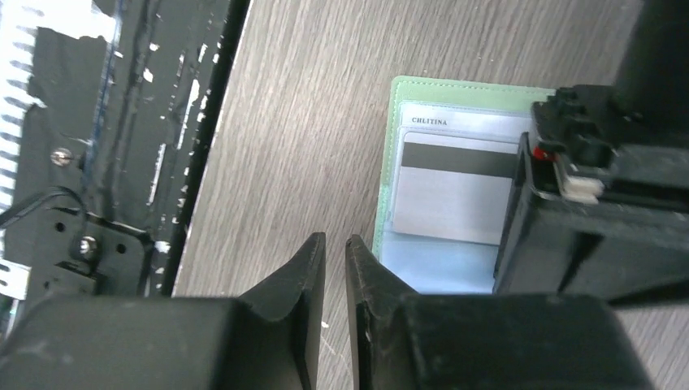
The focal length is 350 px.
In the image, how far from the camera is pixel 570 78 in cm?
18.3

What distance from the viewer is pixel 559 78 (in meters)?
0.184

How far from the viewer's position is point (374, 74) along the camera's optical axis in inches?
7.54

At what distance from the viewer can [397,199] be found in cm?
19.0

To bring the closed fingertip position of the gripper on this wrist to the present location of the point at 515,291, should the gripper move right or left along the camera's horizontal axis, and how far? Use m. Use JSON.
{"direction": "right", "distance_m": 0.077}

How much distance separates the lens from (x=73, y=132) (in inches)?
8.12

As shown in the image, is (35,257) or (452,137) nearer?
(452,137)

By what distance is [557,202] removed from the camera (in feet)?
0.350

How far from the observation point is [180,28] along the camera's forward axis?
0.639 ft

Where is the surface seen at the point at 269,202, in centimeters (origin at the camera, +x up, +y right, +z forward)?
(-0.2, -4.2, 20.8)

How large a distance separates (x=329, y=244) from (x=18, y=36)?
0.215 m

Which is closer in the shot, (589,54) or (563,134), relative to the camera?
(563,134)

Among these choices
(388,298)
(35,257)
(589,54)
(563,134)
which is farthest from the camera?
(35,257)

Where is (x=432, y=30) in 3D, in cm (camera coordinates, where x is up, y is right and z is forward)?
(9.0, 4.9, 18.5)

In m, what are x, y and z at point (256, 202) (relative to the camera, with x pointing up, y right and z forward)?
(-0.002, -0.050, 0.208)

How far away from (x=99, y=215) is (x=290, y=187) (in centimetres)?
12.1

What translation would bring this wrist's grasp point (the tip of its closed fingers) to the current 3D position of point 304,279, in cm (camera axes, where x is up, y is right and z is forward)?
(-0.3, -0.7, -5.6)

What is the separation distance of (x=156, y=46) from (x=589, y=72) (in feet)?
0.774

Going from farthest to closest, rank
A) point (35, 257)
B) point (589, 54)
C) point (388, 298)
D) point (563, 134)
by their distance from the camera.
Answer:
point (35, 257)
point (589, 54)
point (563, 134)
point (388, 298)

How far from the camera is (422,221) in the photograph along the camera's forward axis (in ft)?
0.628

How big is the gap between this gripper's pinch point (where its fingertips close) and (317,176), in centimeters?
6.3

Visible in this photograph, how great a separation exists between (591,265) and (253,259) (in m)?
0.169

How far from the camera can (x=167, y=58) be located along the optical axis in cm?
19.8

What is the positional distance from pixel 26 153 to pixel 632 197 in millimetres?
297

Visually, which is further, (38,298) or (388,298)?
(38,298)

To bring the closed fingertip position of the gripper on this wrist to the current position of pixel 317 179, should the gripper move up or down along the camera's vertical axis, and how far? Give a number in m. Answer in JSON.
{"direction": "up", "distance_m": 0.029}

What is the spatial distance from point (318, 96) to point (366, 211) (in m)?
0.070
